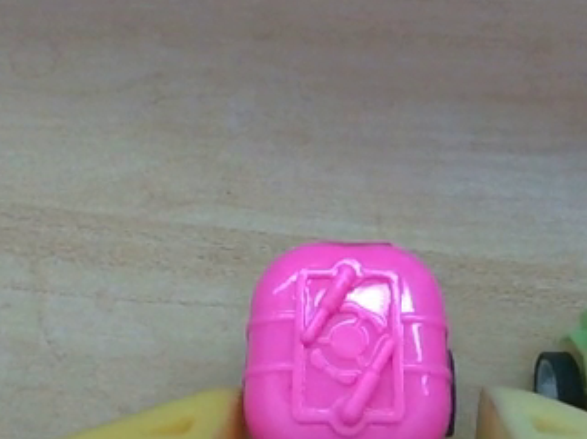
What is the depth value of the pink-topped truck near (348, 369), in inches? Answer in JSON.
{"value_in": 3.3}
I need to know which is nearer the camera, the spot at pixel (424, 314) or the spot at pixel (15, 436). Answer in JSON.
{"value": "spot at pixel (424, 314)"}
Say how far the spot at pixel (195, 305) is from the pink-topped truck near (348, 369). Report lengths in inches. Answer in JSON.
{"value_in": 1.8}
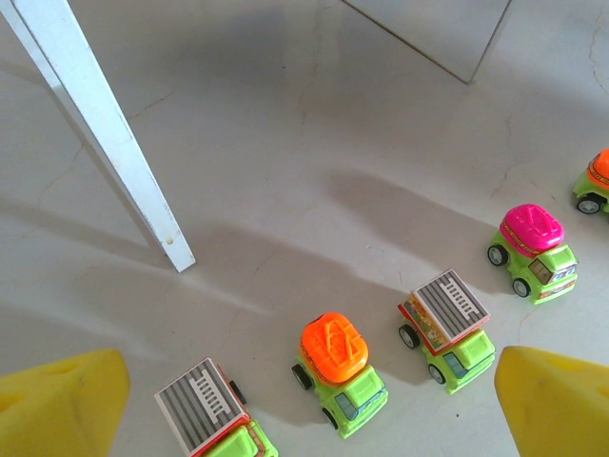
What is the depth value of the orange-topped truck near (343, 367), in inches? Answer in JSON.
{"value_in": 6.3}
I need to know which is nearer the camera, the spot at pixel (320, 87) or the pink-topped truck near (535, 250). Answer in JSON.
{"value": "pink-topped truck near (535, 250)"}
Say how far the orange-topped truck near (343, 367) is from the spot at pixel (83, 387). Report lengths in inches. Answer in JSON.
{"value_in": 4.2}
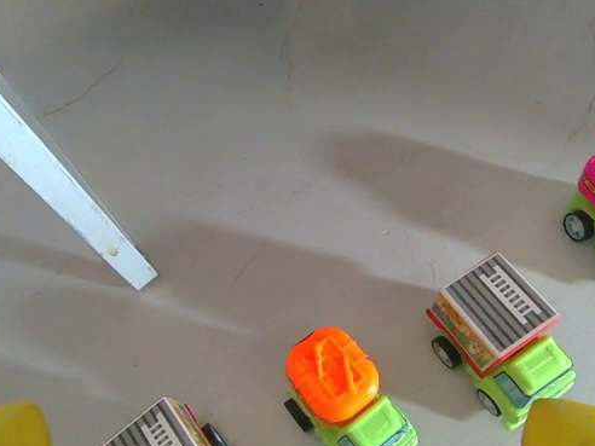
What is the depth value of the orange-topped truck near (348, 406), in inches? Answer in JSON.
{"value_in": 5.7}
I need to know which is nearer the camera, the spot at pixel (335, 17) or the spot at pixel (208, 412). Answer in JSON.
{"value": "spot at pixel (208, 412)"}
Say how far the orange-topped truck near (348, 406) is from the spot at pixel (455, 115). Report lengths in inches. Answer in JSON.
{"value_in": 6.4}
